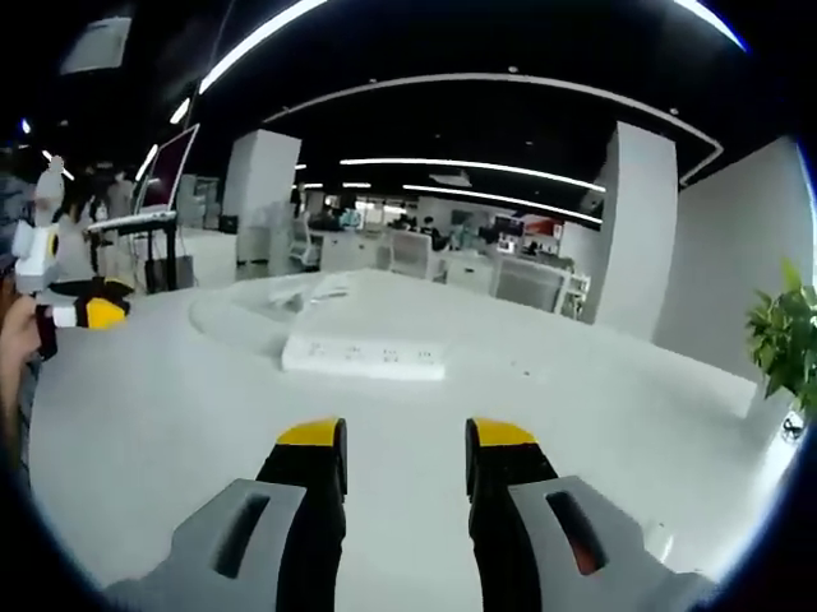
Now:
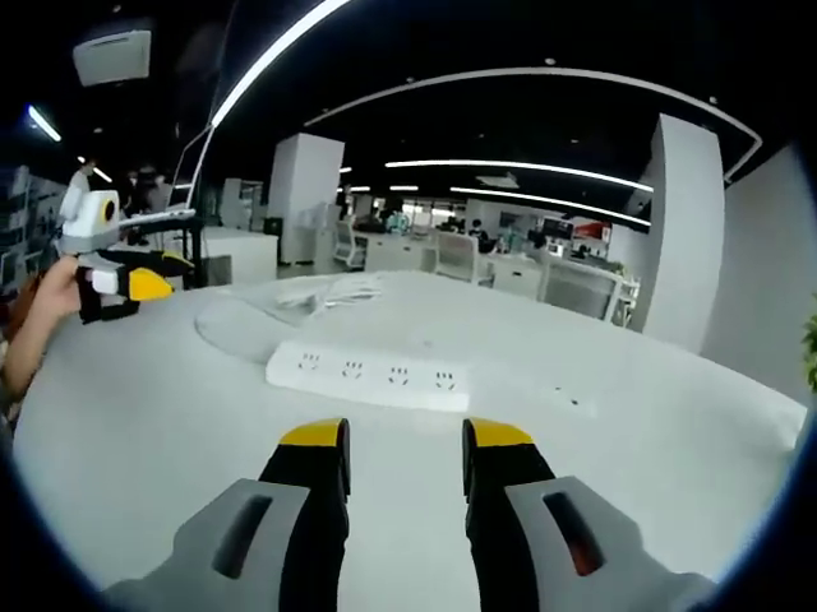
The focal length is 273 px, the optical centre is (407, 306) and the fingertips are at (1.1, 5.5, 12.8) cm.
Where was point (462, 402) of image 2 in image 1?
[439, 372]
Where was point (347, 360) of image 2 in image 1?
[349, 346]
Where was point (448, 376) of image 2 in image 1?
[428, 355]
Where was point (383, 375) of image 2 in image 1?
[378, 355]
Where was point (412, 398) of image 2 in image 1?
[401, 372]
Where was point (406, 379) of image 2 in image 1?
[396, 357]
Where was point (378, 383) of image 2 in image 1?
[374, 362]
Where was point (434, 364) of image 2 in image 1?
[417, 346]
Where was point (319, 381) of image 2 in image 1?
[327, 364]
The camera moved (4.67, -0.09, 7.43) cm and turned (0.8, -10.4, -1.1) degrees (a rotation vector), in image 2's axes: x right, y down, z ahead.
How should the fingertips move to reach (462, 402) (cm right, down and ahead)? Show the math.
Same point in image 1: (439, 372)
Lens distortion: too large to triangulate
Depth by eye ≈ 24.9 cm
Right of the camera ≈ 5.3 cm
Down from the camera ≈ 9.3 cm
Offset = (right, down, depth) - fingertips = (5.3, 9.3, 24.9) - (1.1, 5.5, 12.8) = (4.2, 3.8, 12.1) cm
Would closing now pinch that exact spot? no
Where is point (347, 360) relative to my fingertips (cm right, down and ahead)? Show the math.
Same point in image 1: (349, 346)
Lens distortion: small
Corrected for the turn = (349, 346) rotated by (-0.8, 10.4, 1.1) degrees = (399, 348)
Parallax in x = 399 - 347 = 52 px
Pixels from centre = 399 - 407 = -8 px
Depth = (focal length × move right - pixels from centre × move ahead) / parallax = (273 × 4.67 - (-8) × 7.43) / 52 = (1274.91 - (-59.44)) / 52 = 1334.35 / 52 = 25.7 cm
Right of the camera ≈ -5.8 cm
Down from the camera ≈ 5.2 cm
Offset = (right, down, depth) - fingertips = (-5.8, 5.2, 25.7) - (1.1, 5.5, 12.8) = (-6.9, -0.3, 12.9) cm
Would closing now pinch that exact spot? no
